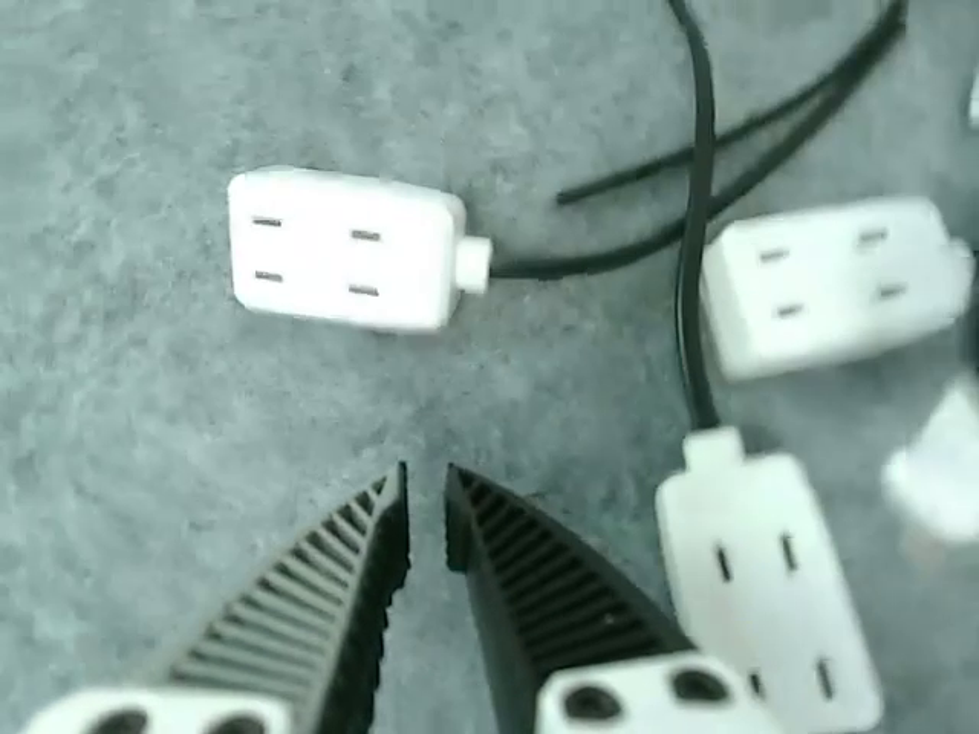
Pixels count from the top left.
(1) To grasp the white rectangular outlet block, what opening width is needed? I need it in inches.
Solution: 1.3 inches
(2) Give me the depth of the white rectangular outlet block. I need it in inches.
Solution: 5.8 inches
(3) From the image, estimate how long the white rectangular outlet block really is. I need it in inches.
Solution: 2.2 inches
